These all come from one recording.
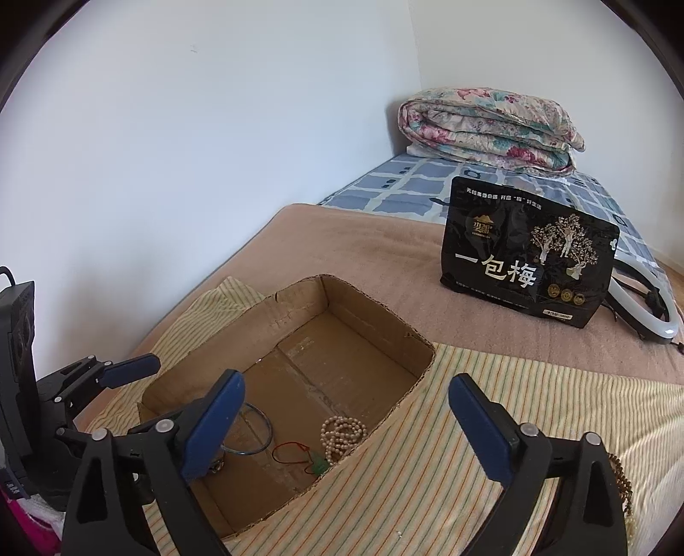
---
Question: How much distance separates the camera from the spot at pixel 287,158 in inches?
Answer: 21.3

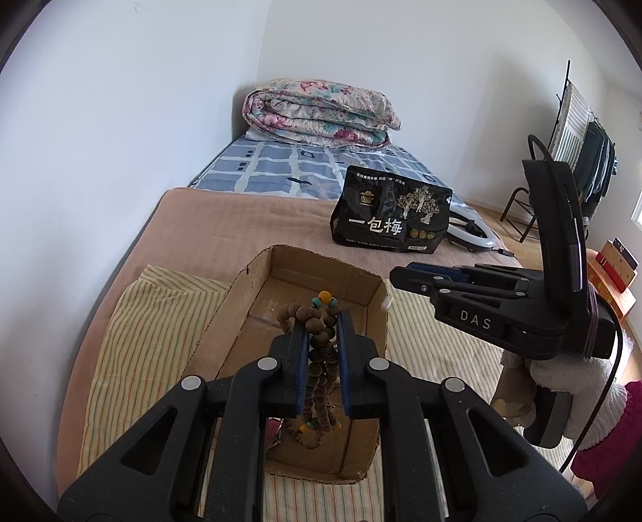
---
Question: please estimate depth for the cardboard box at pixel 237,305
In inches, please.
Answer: 10.7

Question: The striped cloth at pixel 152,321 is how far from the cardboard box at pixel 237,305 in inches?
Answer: 4.9

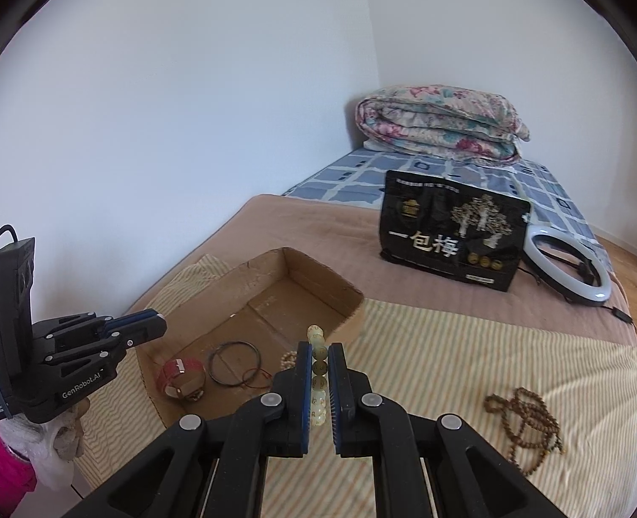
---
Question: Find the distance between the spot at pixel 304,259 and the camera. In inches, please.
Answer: 14.2

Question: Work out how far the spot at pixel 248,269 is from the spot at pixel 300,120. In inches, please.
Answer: 24.8

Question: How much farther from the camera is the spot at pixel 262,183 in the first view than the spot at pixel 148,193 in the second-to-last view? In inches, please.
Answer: 3.8

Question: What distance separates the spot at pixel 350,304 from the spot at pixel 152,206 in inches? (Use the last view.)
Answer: 16.7

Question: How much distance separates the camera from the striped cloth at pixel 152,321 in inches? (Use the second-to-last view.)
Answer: 10.1

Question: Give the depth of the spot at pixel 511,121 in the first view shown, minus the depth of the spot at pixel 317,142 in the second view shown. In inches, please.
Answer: -17.3

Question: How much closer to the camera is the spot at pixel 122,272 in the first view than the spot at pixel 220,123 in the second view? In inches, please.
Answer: 19.1

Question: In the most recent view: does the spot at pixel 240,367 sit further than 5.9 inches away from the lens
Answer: Yes

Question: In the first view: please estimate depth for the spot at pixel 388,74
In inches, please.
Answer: 30.2

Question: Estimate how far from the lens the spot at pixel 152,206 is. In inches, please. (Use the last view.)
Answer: 17.3

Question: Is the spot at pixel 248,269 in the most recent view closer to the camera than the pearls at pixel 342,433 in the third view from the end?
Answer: No

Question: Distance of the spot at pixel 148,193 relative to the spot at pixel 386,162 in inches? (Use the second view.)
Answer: 39.3

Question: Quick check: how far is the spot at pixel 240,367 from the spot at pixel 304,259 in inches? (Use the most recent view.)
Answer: 6.6

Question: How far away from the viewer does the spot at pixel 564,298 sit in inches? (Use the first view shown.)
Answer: 9.6

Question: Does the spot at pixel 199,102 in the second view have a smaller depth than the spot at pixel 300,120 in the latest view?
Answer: Yes

